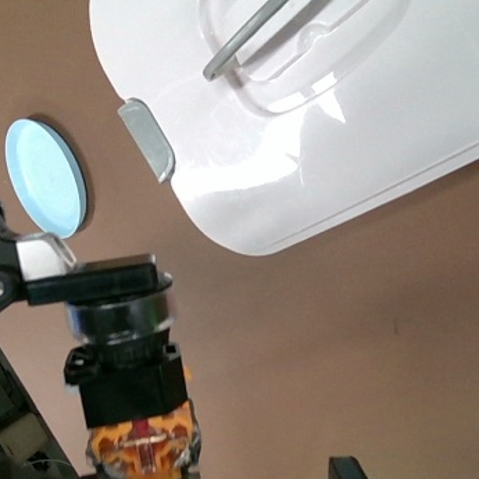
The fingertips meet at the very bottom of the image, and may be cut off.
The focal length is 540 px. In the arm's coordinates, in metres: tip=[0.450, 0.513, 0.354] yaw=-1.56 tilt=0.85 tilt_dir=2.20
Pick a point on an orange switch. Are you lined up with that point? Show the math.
Orange switch: pixel (127, 382)
Going straight down, the gripper lands at: (182, 457)
Offset right in the picture: about -0.019 m
Offset up in the picture: about 0.022 m
Picture right, in the arm's axes = (cos(yaw), sin(yaw)) = (cos(-1.56), sin(-1.56)) = (0.011, -1.000)
Picture up, in the arm's axes = (-sin(yaw), cos(yaw)) = (1.000, 0.011)
Move = offset right * picture right + offset up * picture up = -0.019 * (0.011, -1.000) + 0.022 * (1.000, 0.011) = (0.022, 0.019) m
New position = tip + move = (0.450, 0.513) + (0.022, 0.019) = (0.472, 0.532) m
Length of the move = sqrt(0.022^2 + 0.019^2) = 0.029 m
Lined up (within 0.02 m)? 0.029 >= 0.02, so no
